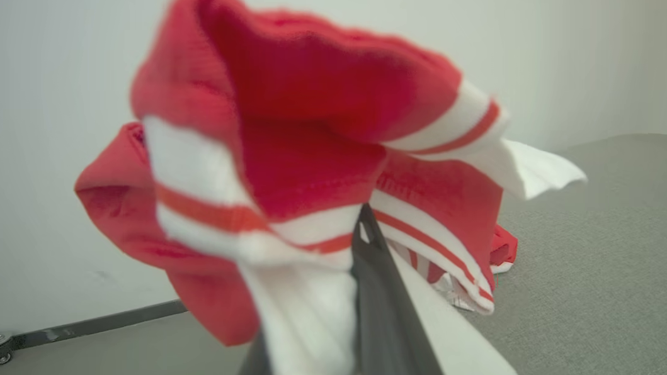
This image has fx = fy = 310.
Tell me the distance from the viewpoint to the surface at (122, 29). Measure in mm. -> Approximately 646 millimetres
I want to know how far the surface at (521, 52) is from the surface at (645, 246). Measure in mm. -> Approximately 665 millimetres
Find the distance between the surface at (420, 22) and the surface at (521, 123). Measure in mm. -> Approximately 429 millimetres
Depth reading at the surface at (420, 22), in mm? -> Approximately 777 millimetres
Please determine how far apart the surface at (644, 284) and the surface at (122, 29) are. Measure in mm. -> Approximately 953 millimetres
